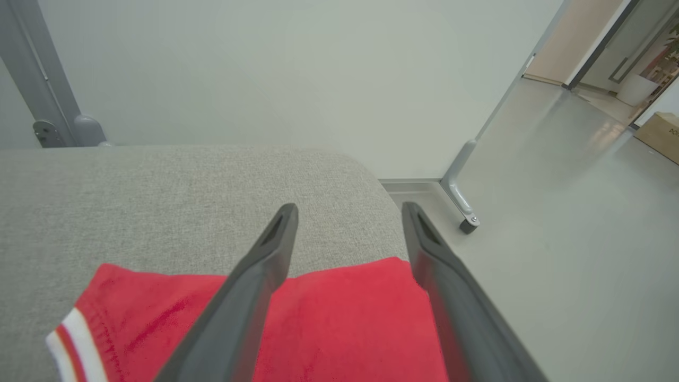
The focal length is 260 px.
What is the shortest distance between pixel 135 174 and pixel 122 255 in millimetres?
80

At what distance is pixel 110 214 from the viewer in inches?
7.40

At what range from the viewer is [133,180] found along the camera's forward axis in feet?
0.701

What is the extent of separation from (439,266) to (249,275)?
0.056 metres

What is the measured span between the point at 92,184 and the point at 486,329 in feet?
0.878

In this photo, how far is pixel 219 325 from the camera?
0.201 feet

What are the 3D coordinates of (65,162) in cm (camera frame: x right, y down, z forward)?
(-21.9, -2.3, 20.0)

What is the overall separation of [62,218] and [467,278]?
0.814ft

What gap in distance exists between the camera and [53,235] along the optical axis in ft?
0.536

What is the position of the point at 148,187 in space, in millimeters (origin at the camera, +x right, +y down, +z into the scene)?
(-158, -2, 214)

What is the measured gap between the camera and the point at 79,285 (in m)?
0.152

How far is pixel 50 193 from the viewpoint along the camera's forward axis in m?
0.179

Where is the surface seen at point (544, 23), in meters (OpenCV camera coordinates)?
(0.406, -0.329, 0.488)

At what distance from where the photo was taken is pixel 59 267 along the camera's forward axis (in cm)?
15.3

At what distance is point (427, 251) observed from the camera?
0.083m

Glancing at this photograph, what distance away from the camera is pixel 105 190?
199mm
